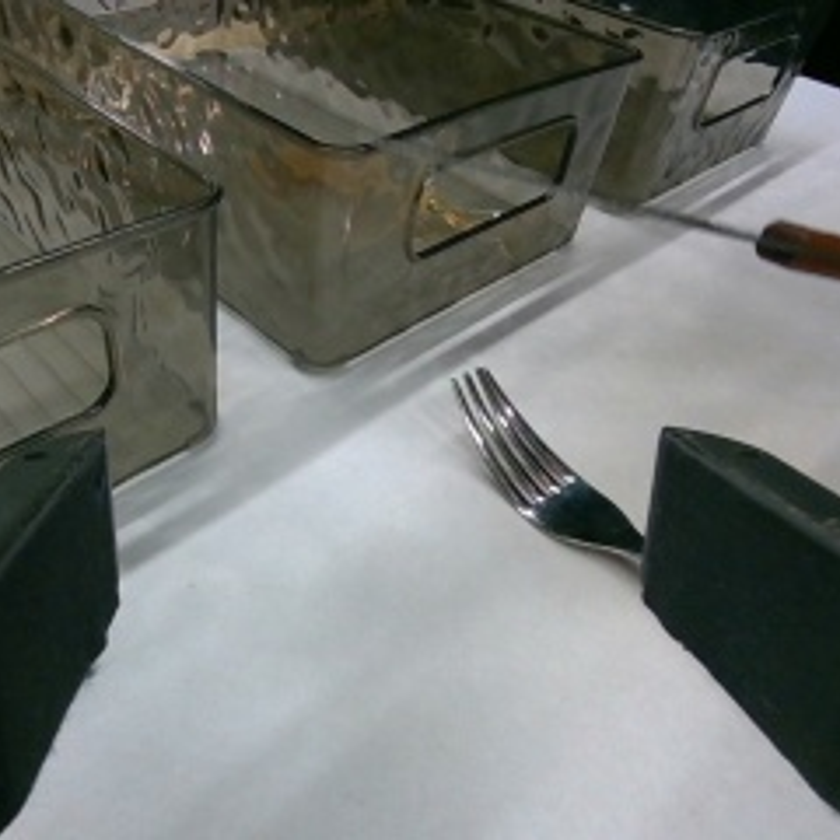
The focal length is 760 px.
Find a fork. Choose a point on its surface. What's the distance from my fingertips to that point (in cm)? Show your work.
Where the fingertips would meet: at (386, 470), depth ≈ 11.4 cm
Fork: at (551, 495), depth ≈ 21.3 cm
Forward = object depth − fingertip depth = 21.3 − 11.4 = 9.9 cm
Right of the fingertips ≈ 5.5 cm
Down from the fingertips ≈ 1.3 cm
Distance = √(forward² + right² + down²) = √(9.9² + 5.5² + 1.3²) = 11.4 cm
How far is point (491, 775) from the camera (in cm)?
15.8
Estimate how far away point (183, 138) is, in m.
0.240
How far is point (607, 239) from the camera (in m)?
0.326
